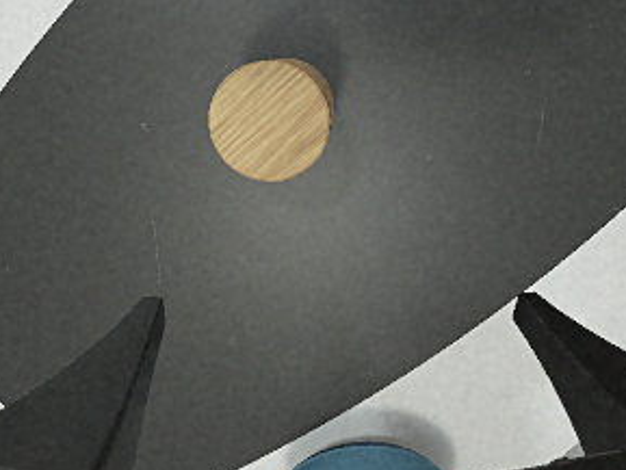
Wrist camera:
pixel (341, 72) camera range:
26 cm
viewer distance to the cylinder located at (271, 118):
21 cm
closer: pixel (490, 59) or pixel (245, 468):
pixel (490, 59)
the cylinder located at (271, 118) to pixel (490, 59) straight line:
13 cm
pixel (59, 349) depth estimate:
34 cm
